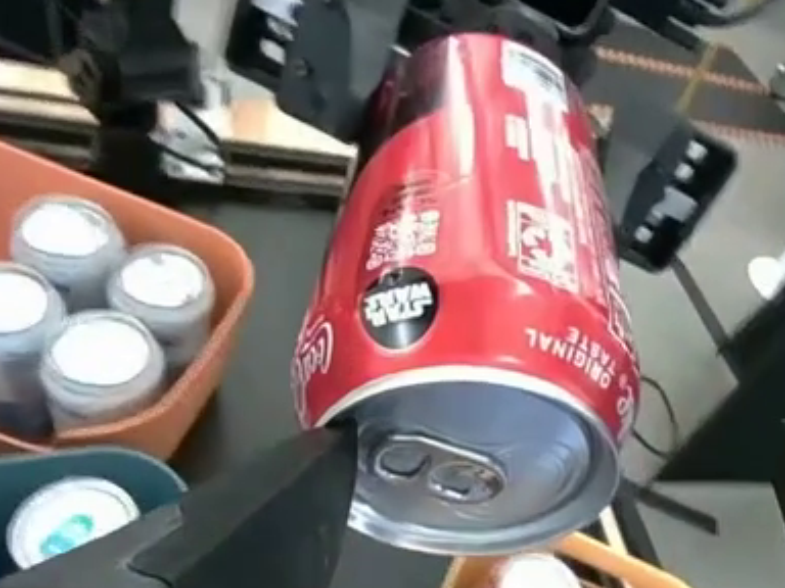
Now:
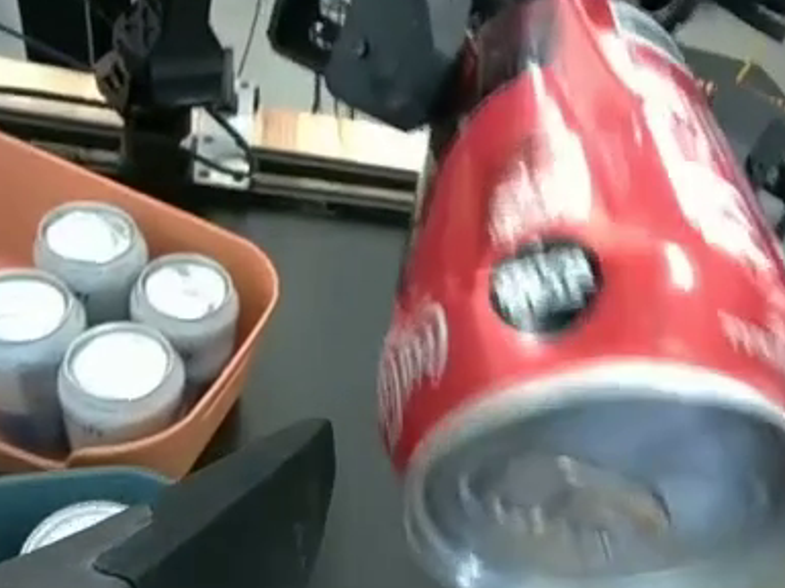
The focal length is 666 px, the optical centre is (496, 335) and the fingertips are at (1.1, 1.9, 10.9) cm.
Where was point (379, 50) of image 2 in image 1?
[318, 72]
